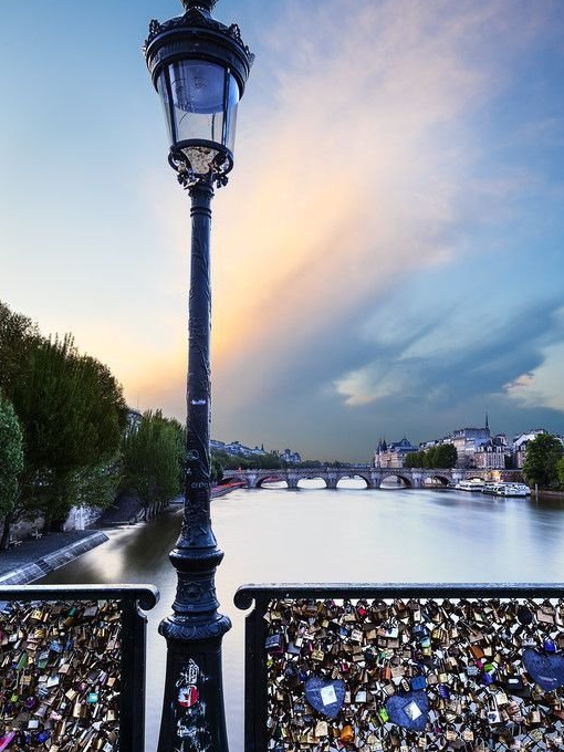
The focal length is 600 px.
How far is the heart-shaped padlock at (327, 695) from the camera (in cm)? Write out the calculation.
Edge pixels: (327, 679), (327, 719)
True size: about 19.2 cm
Size in pixels = 719 - 679 = 40 px
Distance = focal length * true size / size in pixels = 600 * 19.2 / 40 = 288.0 cm
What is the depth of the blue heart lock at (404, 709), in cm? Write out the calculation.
Edge pixels: (385, 709), (428, 709)
True size: about 20.2 cm
Size in pixels = 428 - 385 = 43 px
Distance = focal length * true size / size in pixels = 600 * 20.2 / 43 = 281.9 cm
